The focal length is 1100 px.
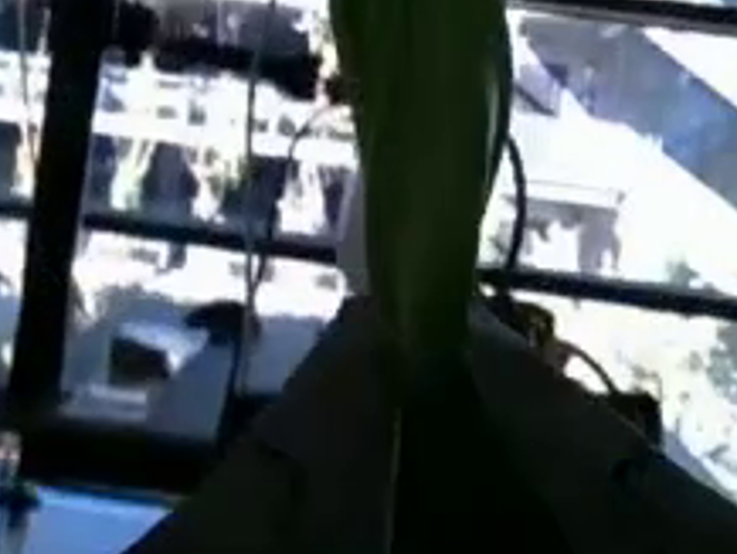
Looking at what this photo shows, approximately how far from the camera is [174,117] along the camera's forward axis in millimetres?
3259

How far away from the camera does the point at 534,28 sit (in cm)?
337.6

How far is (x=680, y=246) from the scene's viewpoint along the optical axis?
3.449 metres

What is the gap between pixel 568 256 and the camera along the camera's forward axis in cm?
346.6

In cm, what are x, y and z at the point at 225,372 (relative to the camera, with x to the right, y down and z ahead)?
(-14.9, 9.6, 114.6)

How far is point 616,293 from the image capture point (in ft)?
11.395

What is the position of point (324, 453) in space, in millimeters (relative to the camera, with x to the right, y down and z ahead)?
(-3, 11, 72)

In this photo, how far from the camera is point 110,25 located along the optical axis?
96.1 centimetres

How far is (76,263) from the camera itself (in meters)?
1.008

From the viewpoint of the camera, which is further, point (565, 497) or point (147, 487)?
point (147, 487)

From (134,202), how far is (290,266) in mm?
519

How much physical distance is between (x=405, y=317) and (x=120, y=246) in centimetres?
333.1

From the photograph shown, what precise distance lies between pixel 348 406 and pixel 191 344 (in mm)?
1157

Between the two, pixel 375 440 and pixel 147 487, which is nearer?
pixel 375 440

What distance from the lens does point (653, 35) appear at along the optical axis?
11.036 ft

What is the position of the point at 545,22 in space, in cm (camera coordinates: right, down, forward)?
(54.2, -79.1, 336.9)

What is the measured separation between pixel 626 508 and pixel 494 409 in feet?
0.054

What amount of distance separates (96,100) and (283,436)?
3.124 ft

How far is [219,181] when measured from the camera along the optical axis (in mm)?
3276

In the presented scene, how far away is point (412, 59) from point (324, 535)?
1.77 inches
